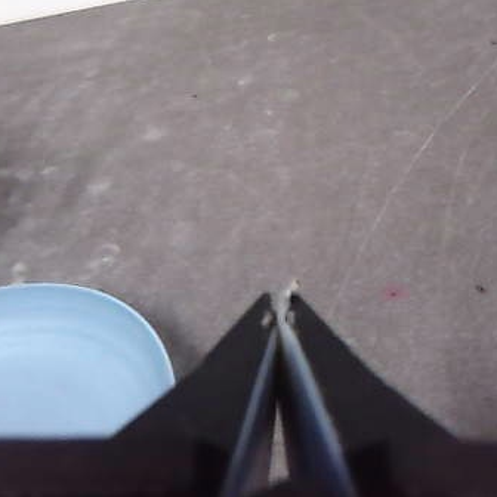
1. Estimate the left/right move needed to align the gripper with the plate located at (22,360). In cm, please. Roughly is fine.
left by 12
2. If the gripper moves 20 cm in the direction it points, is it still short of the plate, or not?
No
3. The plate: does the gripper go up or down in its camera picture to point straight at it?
down
